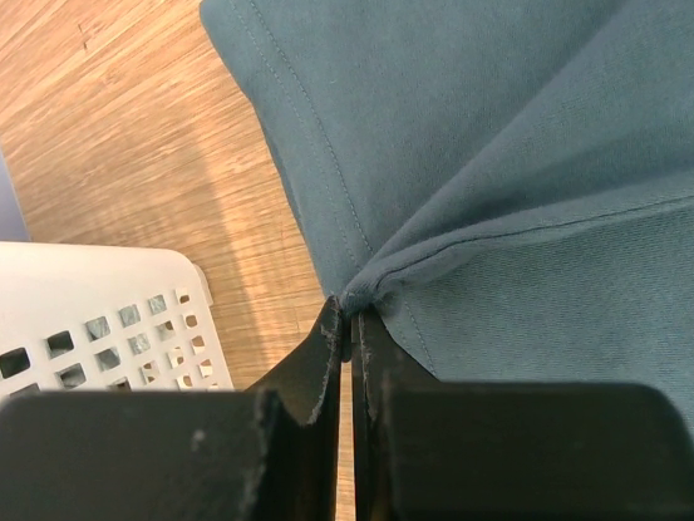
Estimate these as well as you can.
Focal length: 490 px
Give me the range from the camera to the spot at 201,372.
199 millimetres

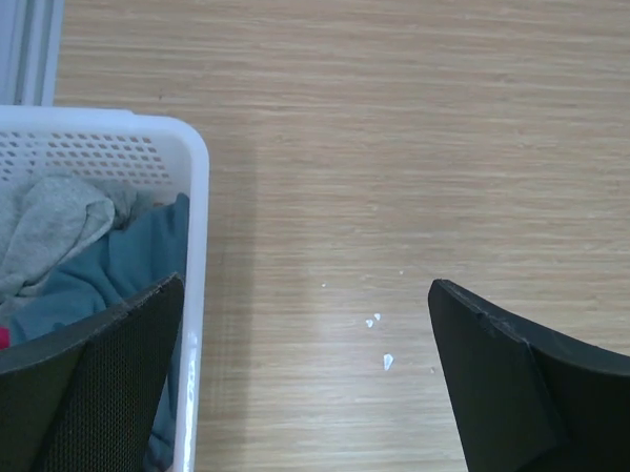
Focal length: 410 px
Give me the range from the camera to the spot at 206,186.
315 millimetres

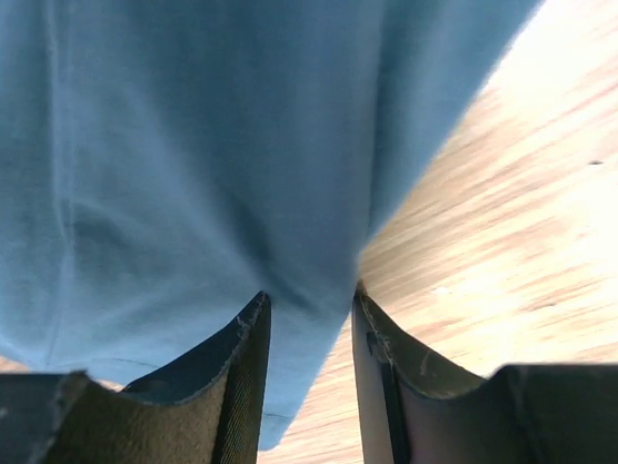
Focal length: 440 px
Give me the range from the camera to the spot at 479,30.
87 millimetres

